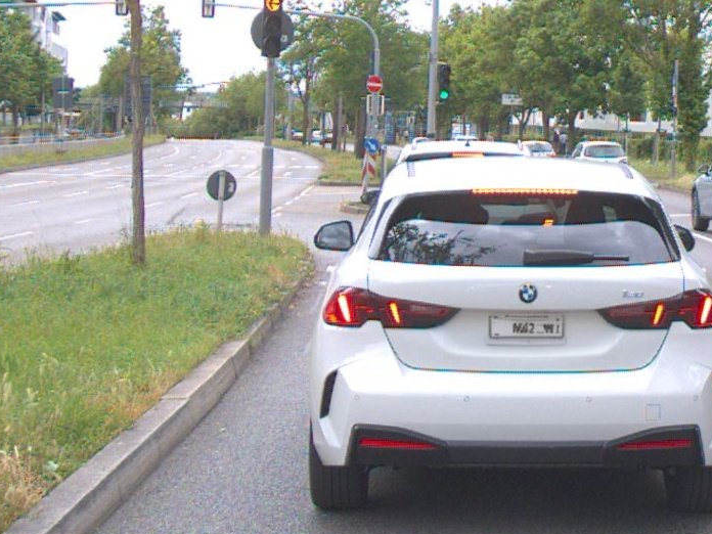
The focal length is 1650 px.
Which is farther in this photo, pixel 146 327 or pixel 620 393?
pixel 146 327

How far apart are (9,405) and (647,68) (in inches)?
2434

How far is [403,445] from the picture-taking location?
21.4 ft

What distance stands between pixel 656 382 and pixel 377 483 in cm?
126

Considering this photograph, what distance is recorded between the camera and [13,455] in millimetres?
7229

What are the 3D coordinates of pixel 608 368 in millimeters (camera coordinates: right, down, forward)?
(990, 383, 6469)

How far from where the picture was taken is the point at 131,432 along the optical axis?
8268 millimetres

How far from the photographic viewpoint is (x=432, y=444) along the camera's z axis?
646 centimetres

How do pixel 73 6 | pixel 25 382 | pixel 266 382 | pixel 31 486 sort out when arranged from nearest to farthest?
pixel 31 486
pixel 25 382
pixel 266 382
pixel 73 6

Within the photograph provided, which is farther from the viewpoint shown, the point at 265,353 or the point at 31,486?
the point at 265,353

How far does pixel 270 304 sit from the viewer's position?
14.6 meters

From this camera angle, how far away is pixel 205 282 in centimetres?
1479

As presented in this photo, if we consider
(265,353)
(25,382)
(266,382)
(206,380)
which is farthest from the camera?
(265,353)

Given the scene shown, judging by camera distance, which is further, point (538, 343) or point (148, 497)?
point (148, 497)

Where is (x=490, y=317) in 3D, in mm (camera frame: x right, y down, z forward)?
(534, 191, 6559)

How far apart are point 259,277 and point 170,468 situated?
7.68 meters

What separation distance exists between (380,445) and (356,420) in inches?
5.3

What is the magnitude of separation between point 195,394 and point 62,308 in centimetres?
410

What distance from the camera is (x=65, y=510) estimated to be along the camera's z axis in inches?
259

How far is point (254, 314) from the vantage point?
13.5 metres

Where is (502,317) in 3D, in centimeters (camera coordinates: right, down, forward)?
(58, 19, 655)

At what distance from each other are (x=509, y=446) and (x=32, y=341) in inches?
193

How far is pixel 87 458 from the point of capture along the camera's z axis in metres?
7.70
